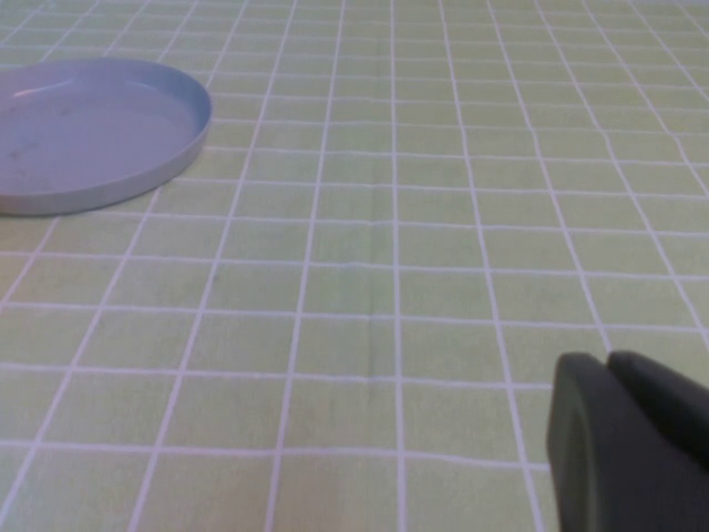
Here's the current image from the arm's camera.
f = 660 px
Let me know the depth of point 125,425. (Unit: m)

0.27 m

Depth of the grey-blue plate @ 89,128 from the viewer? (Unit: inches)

18 in

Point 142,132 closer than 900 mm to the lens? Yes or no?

yes

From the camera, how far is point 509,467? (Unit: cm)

27 cm

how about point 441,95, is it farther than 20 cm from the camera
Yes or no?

yes

